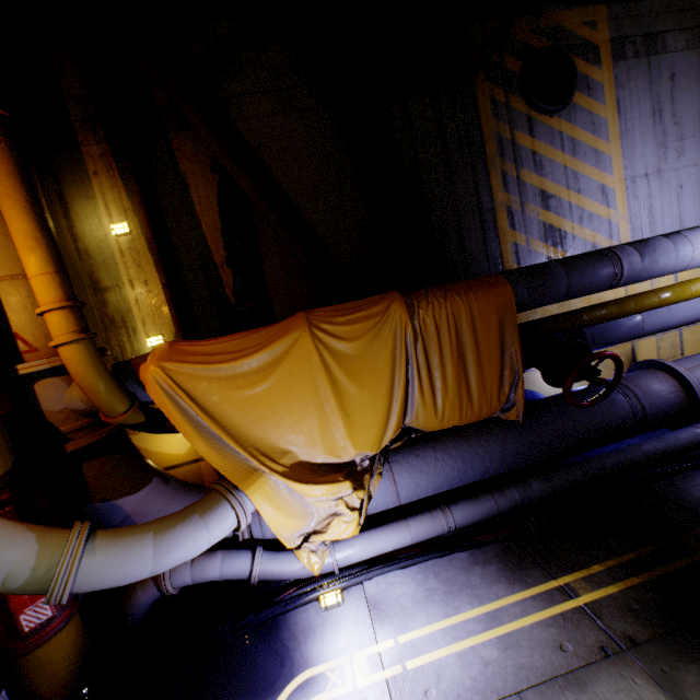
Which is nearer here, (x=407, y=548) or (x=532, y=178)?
(x=407, y=548)

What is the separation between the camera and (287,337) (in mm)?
3342

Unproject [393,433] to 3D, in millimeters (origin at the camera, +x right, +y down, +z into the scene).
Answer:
(453, 877, 3668)

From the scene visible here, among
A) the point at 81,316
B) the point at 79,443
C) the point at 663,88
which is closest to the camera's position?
the point at 81,316

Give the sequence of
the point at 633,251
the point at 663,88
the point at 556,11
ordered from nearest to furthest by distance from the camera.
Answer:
the point at 633,251 < the point at 556,11 < the point at 663,88

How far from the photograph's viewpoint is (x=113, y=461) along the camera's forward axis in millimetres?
3385

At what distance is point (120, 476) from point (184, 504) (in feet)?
2.16

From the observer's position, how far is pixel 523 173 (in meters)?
4.87

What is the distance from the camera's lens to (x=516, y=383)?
3855mm

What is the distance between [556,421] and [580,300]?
226cm

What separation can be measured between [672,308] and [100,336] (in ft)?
24.1

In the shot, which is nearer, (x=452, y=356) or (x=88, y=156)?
(x=452, y=356)

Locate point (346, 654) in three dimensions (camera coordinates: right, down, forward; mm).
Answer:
(-28, 2254, 2590)

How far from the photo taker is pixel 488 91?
4668mm

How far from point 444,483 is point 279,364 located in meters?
2.20

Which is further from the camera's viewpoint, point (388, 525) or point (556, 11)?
point (556, 11)

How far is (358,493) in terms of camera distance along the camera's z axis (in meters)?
3.38

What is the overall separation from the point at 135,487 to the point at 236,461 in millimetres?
1194

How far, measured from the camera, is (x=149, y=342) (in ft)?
14.1

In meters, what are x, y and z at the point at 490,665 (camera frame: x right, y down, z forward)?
(0.93, 2.08, 2.30)

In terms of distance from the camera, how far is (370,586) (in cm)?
314

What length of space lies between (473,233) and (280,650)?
503 centimetres

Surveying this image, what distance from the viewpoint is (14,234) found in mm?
2641
